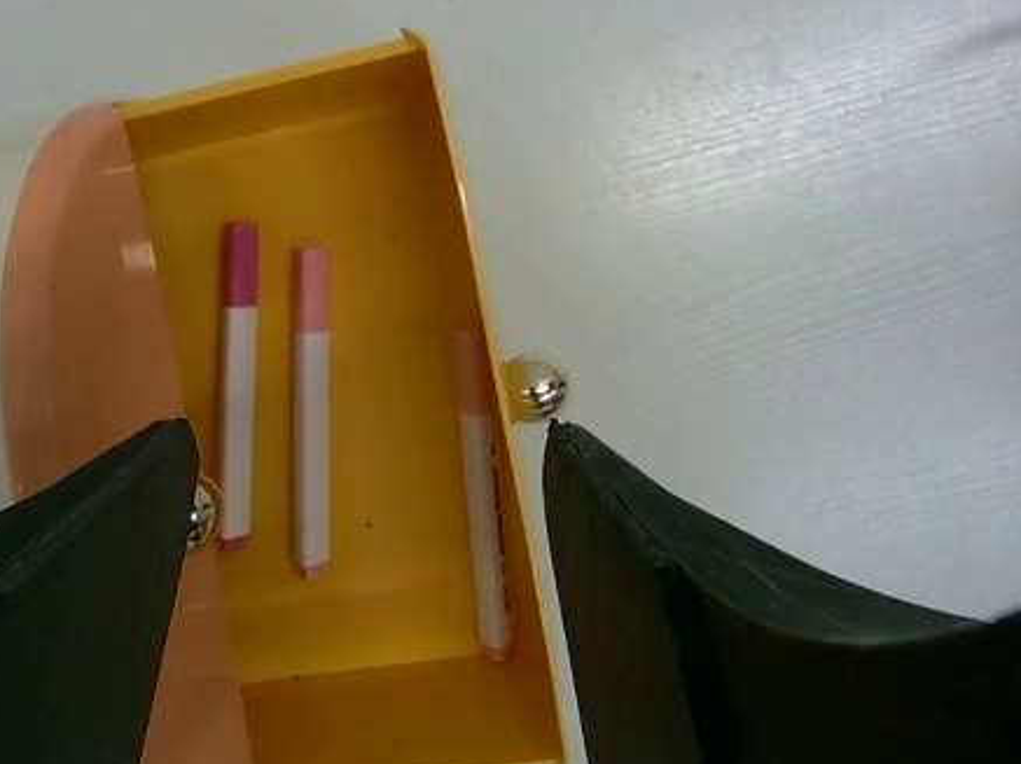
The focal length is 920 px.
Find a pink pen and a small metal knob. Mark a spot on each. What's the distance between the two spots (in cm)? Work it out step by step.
Pink pen: at (244, 239), depth ≈ 32.5 cm
Small metal knob: at (536, 379), depth ≈ 28.7 cm
Offset across the image ≈ 10.9 cm
Depth offset = 32.5 - 28.7 = 3.8 cm
Straight-line distance = √(offset across the image² + depth offset²) = √(10.9² + 3.8²) = 11.5 cm
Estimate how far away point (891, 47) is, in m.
0.39
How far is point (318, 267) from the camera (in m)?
0.32
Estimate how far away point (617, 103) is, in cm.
40.8
